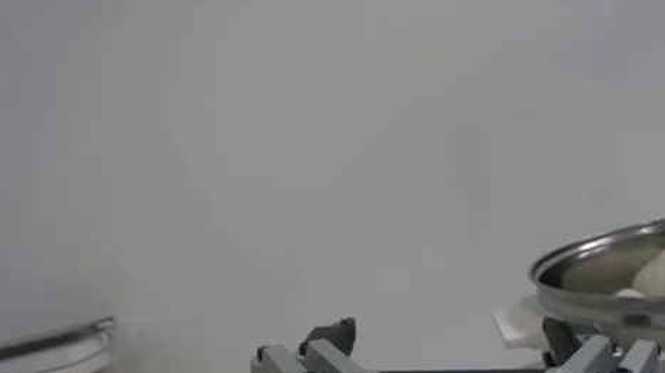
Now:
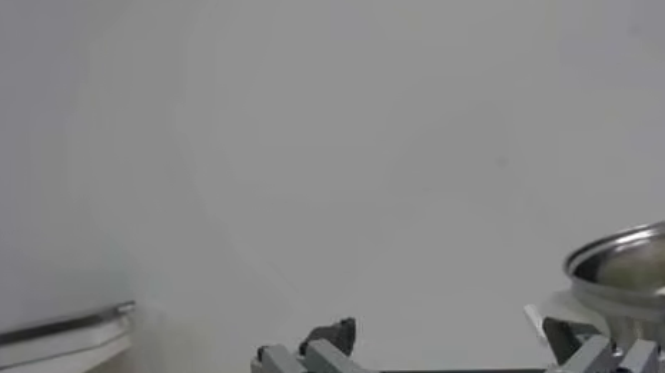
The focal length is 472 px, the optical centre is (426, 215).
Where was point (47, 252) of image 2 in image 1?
[22, 269]
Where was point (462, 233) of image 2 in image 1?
[439, 241]
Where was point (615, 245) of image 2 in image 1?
[579, 251]
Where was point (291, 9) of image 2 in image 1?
[267, 25]
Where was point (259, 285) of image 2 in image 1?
[240, 297]
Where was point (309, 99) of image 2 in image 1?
[287, 113]
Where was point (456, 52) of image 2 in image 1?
[430, 65]
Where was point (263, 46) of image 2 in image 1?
[240, 61]
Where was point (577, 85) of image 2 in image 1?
[546, 96]
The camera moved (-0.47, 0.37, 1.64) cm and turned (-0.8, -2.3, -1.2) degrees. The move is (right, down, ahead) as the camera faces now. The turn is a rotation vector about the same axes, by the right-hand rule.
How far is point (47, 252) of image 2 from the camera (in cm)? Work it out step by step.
In image 1: (22, 269)
Lens distortion: small
With the camera's turn undone = (22, 269) rotated by (0.8, 2.3, 1.2) degrees = (53, 253)
Parallax in x = 53 - 47 = 6 px, too small to triangulate
Estimated depth: about 61.3 cm
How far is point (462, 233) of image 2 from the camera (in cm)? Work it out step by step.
In image 1: (439, 241)
Lens distortion: small
With the camera's turn undone = (439, 241) rotated by (0.8, 2.3, 1.2) degrees = (457, 235)
Parallax in x = 457 - 462 = -5 px, too small to triangulate
Estimated depth: about 65.2 cm
